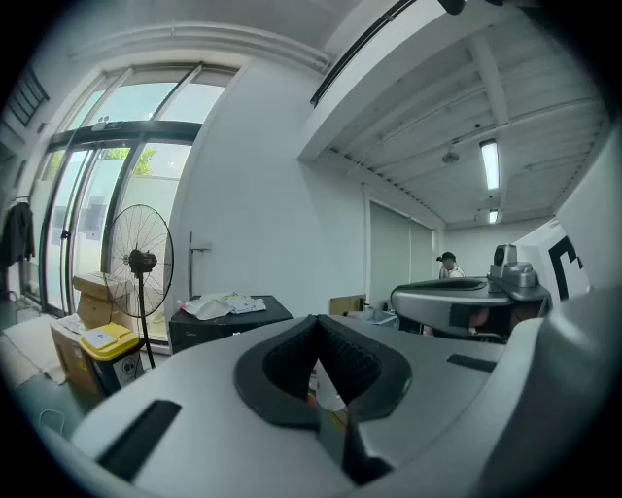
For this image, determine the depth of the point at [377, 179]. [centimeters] Approximately 231.5 cm
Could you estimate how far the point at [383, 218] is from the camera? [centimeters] Approximately 269.9 cm
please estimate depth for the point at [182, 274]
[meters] Approximately 0.969 m
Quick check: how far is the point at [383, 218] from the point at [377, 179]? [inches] Approximately 30.3 in
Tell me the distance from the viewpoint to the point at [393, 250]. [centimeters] Approximately 281.7 cm
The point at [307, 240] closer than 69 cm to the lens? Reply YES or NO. NO
